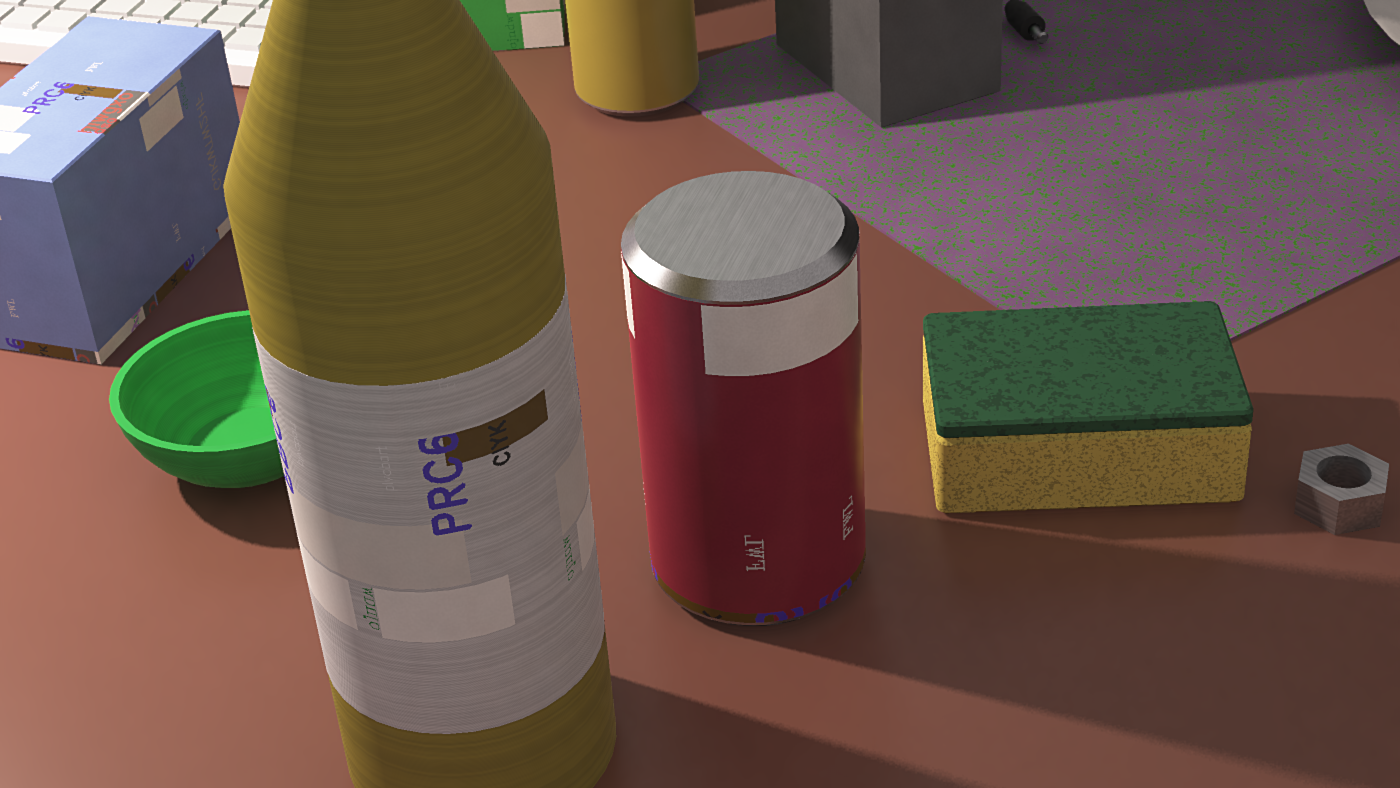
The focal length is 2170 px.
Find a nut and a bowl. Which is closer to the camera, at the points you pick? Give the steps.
Nut: pixel (1341, 489), depth ≈ 65.8 cm
Bowl: pixel (200, 404), depth ≈ 74.0 cm
Compare the depths: 65.8 < 74.0
Answer: nut
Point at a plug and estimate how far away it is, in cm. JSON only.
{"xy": [1026, 21], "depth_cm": 93.2}
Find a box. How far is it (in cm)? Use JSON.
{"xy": [109, 181], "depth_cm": 76.6}
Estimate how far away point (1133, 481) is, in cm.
67.0
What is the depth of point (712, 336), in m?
0.579
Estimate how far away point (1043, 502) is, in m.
0.676
